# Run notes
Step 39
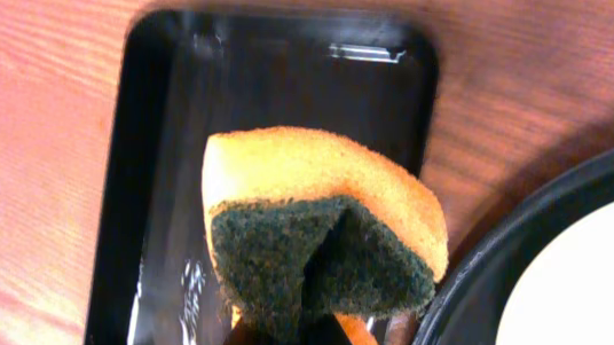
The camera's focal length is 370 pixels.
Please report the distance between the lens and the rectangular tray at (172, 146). Somewhere near 26.1 cm.
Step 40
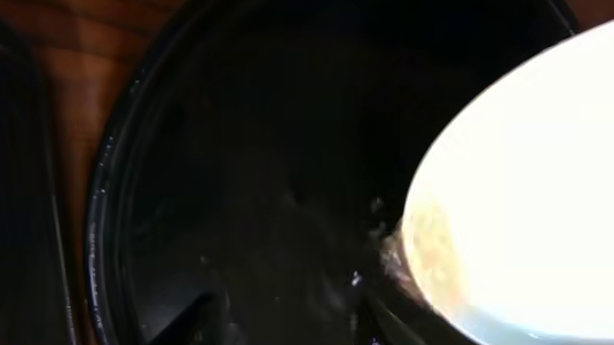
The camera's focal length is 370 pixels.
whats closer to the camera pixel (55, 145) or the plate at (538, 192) Looks like pixel (55, 145).
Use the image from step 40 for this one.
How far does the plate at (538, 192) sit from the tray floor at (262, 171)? Straight line: 14.4 cm.
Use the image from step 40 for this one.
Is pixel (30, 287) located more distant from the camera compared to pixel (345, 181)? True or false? false
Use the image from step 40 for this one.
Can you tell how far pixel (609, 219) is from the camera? 19.8 cm.
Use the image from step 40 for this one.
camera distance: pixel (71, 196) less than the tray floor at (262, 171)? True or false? true
